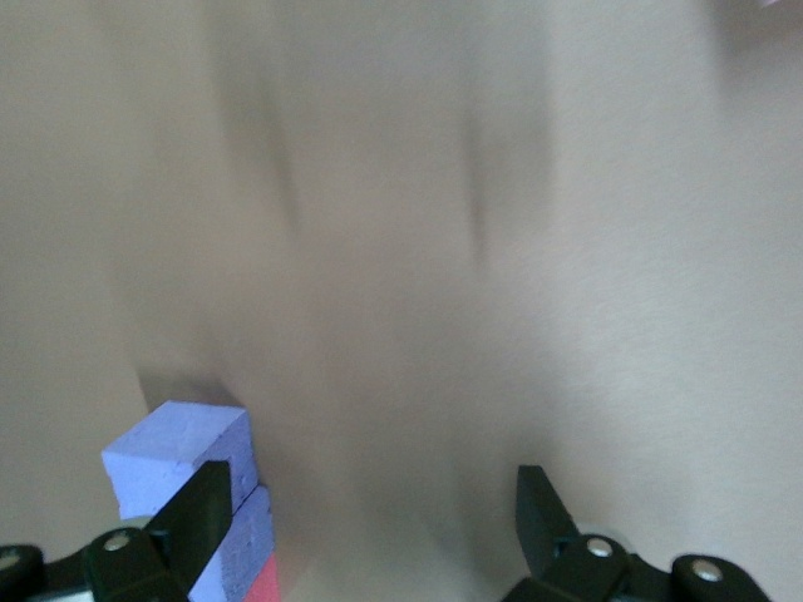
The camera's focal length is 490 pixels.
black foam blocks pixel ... black foam blocks not visible
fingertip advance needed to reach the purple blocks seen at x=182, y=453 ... 0.11 m
